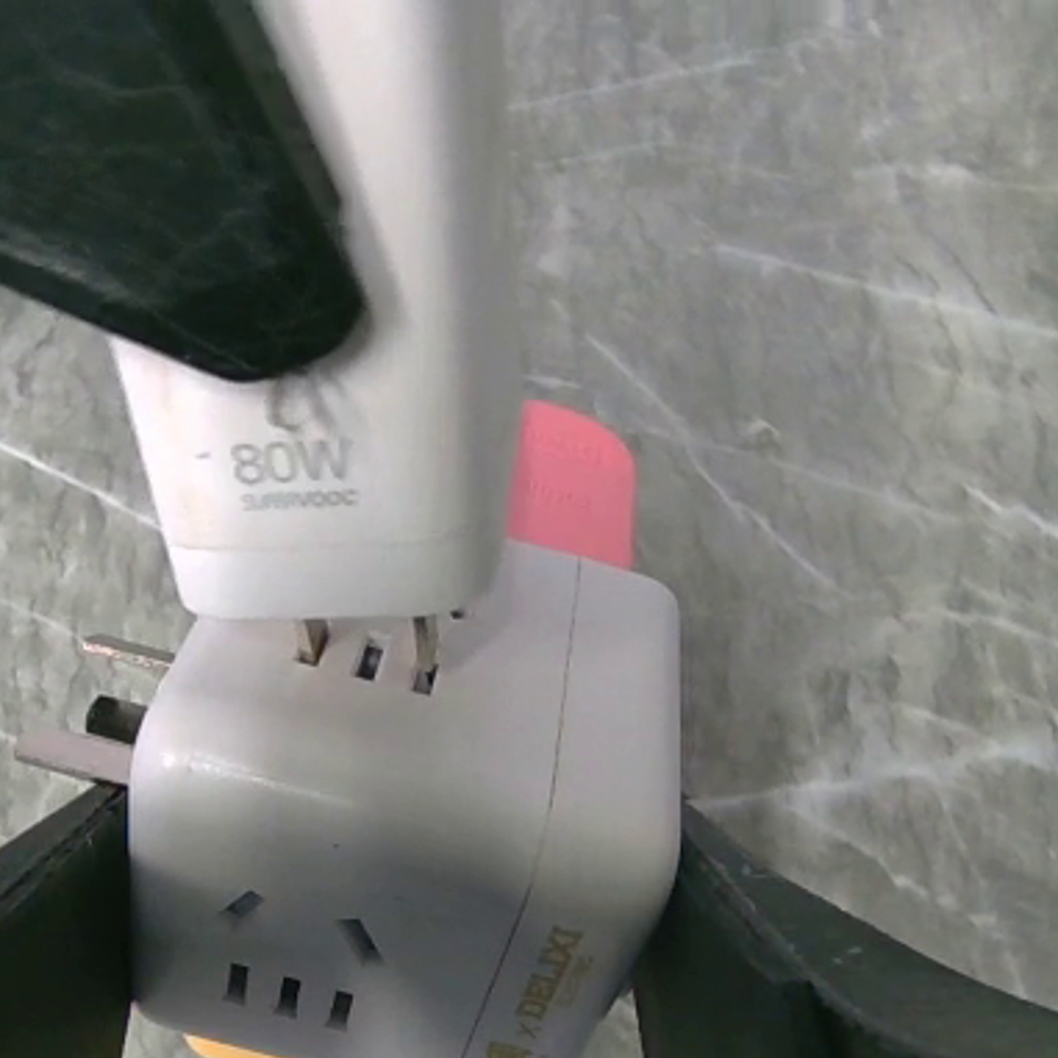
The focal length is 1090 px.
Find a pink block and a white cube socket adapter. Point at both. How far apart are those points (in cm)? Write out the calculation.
Pink block: pixel (573, 498), depth ≈ 17.2 cm
White cube socket adapter: pixel (401, 873), depth ≈ 10.9 cm
Offset across the image ≈ 5.4 cm
Depth offset = 17.2 − 10.9 = 6.3 cm
Distance = √(offset across the image² + depth offset²) = √(5.4² + 6.3²) = 8.3 cm
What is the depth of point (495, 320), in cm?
8.9
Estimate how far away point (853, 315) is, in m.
0.265
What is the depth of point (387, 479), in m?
0.091
